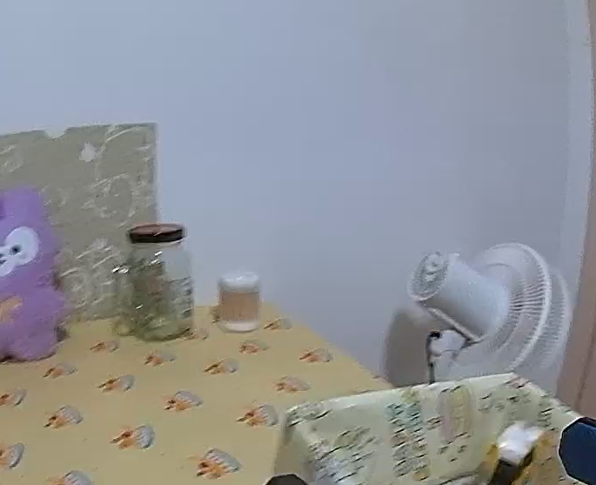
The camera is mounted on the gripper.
does the camera sit more than 1 metre from the purple plush toy at <7, 279>
No.
Please report the distance between the lens and the white fan at <490, 313>. Tell me briefly.
Around 0.852 metres.
how far away is the small cup at <239, 300> from the camera in this shot
Tell me briefly.
0.703 metres.
Estimate depth: the yellow tablecloth at <142, 435>. Tell me briefly.
The depth is 0.432 metres.
Between the purple plush toy at <7, 279> and the yellow tablecloth at <142, 435>, what's the distance? Tell me briefly.
It's about 0.277 metres.
What distance is pixel <328, 418> from the camera at? Tell me briefly.
Looks like 0.313 metres.
From the viewpoint of this shot, is pixel <239, 173> under 0.4 metres away?
No.
